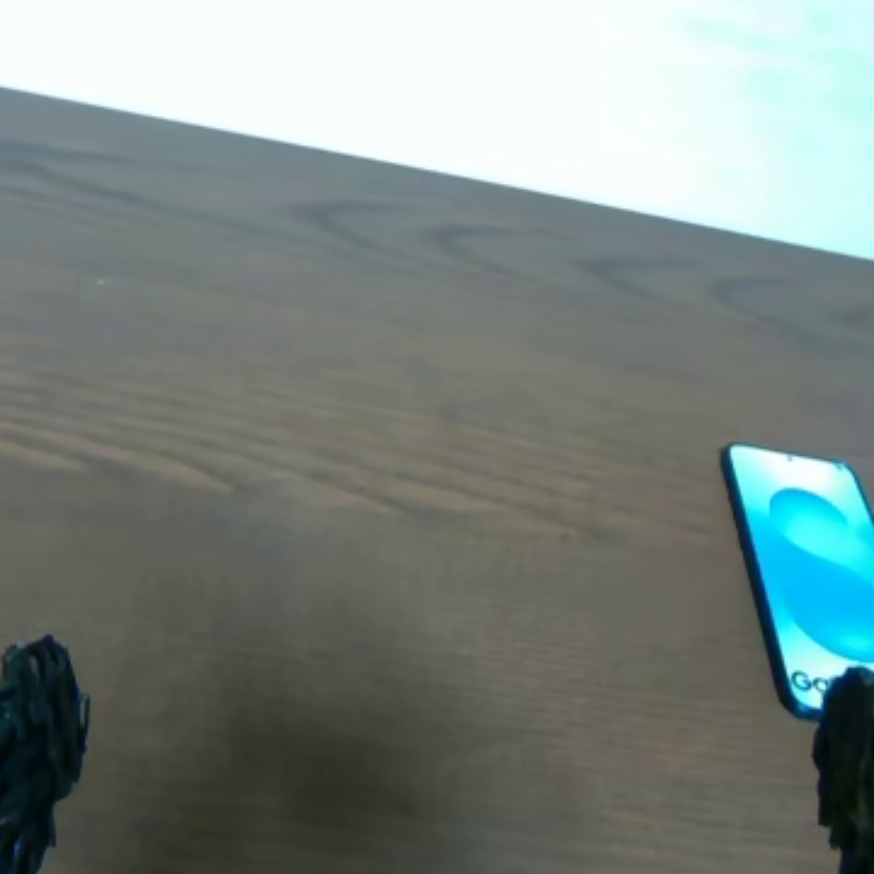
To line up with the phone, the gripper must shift right.
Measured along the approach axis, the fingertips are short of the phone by 213mm.
